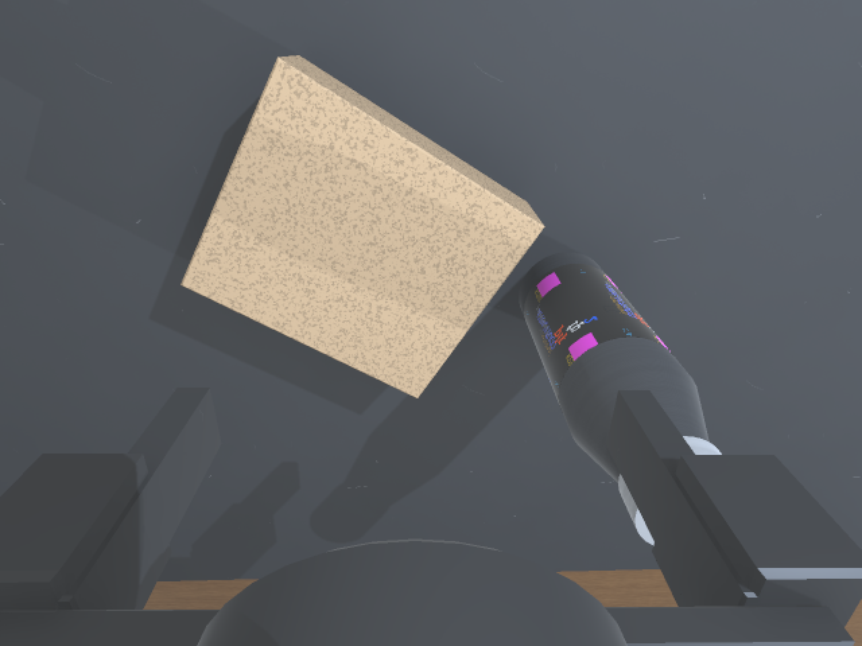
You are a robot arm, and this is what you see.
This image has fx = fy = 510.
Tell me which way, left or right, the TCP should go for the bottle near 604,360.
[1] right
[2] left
1
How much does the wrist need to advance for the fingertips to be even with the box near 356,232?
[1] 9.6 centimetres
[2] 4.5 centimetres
1
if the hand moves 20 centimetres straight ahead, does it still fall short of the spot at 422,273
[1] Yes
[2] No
2
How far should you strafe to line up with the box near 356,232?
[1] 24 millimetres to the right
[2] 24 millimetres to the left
2
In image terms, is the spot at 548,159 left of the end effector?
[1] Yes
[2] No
2
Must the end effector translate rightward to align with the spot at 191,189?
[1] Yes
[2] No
2
